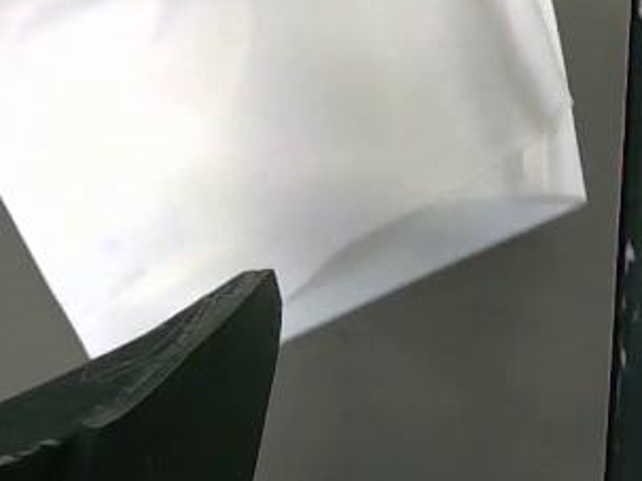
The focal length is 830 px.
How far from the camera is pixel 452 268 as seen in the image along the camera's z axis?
18.5cm

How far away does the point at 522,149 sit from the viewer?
7.02 inches

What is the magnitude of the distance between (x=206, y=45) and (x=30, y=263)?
0.073 m

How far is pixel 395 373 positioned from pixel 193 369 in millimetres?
90

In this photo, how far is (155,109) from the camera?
211mm

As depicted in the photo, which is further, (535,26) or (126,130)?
(126,130)

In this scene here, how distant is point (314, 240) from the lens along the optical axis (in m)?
0.197

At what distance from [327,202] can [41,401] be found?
0.355 feet

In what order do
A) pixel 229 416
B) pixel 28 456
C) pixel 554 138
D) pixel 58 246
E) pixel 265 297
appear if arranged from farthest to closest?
1. pixel 58 246
2. pixel 554 138
3. pixel 265 297
4. pixel 229 416
5. pixel 28 456

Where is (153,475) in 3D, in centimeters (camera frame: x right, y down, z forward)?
(-1.8, 2.6, 9.7)

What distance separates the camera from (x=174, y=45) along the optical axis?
0.209m

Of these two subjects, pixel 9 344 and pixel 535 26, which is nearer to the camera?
pixel 535 26

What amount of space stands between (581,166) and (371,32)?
0.189 ft

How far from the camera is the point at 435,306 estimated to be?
187 mm

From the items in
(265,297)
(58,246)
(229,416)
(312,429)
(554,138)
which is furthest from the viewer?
(58,246)

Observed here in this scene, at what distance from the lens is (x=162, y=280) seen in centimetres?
21.1

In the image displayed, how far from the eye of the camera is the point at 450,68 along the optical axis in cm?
18.4

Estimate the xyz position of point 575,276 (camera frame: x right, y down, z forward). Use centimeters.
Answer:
(5.5, 0.8, 17.5)

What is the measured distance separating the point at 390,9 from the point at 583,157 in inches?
2.21

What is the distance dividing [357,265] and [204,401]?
3.34 inches

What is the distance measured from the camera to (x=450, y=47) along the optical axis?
18.4 centimetres

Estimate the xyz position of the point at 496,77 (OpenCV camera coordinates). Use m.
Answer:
(0.039, -0.036, 0.180)

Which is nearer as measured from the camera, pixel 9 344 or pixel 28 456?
pixel 28 456
